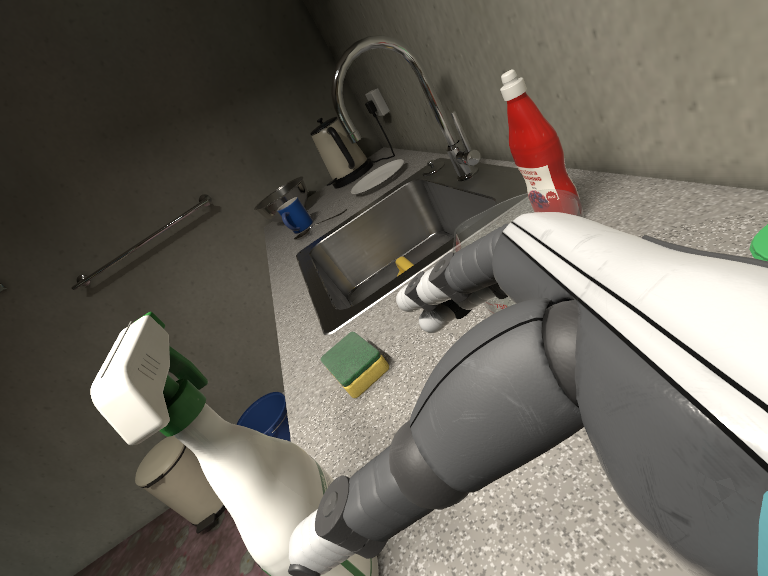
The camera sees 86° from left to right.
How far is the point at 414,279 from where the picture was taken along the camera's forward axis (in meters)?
0.198

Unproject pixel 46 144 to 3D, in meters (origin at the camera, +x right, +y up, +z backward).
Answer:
(-1.195, 0.508, -1.461)

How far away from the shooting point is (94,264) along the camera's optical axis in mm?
1633

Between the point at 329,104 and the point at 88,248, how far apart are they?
1.106 meters

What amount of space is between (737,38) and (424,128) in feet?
2.972

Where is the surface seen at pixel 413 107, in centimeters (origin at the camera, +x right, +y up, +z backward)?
(8.7, 53.3, -121.8)

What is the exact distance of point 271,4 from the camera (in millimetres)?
1512

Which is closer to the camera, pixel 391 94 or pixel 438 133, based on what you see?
pixel 438 133

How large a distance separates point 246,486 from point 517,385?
25.8 centimetres

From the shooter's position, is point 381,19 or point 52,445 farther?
point 52,445

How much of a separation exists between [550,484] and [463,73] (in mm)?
808

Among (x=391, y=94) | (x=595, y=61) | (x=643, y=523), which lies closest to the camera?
(x=643, y=523)

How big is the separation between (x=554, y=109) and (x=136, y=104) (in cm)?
148.0

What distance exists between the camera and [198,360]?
1.889 metres

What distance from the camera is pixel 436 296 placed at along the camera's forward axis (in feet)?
0.592

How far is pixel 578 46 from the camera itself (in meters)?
0.565

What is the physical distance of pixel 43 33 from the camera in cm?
135.9

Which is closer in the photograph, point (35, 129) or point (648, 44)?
point (648, 44)

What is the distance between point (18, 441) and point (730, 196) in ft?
8.168

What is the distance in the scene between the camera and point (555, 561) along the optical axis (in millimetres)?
288

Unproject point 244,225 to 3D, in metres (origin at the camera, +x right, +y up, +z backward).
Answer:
(-0.590, 0.265, -1.747)

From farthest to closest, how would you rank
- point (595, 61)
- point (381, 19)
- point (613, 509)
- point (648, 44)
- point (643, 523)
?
point (381, 19), point (595, 61), point (648, 44), point (613, 509), point (643, 523)

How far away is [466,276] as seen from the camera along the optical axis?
0.157m
